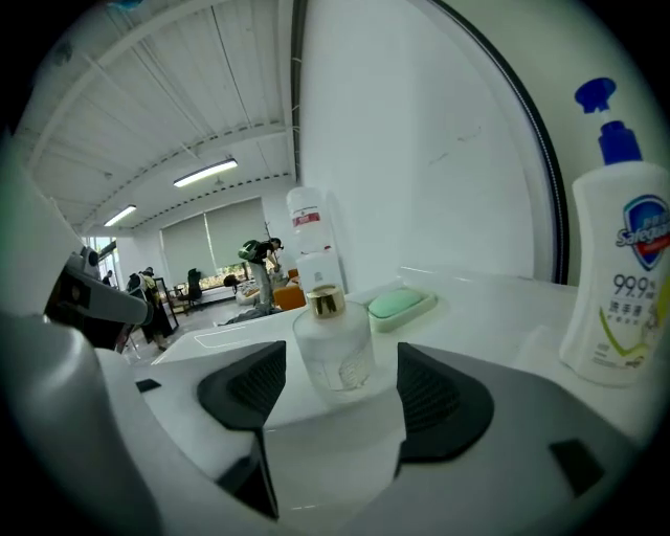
Operator: How far away does the spot at (216, 254) sit from the point where this was shot, in m? Answer in JSON.
Robot: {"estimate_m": 3.49}
Operator: Does the camera see the spot at (307, 318) at a greater distance than the spot at (273, 143)? Answer in JSON.
Robot: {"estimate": false}
Operator: Find the distance between the spot at (270, 216) and the camera. Answer in m. Answer in JSON.
Robot: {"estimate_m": 3.59}
Operator: Report the point-to-point distance between the spot at (216, 254) and the spot at (307, 318). Answer in m. Answer in JSON.
Robot: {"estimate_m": 4.56}
Operator: Is it more than 0.5 metres from the camera to the spot at (366, 253)? Answer in JSON.
Robot: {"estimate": true}
Operator: distance from camera to the spot at (281, 197), in m? Answer in JSON.
Robot: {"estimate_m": 3.59}
Operator: Guess how far the spot at (221, 158) is from the lens. Answer in m. Answer in JSON.
Robot: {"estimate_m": 2.18}
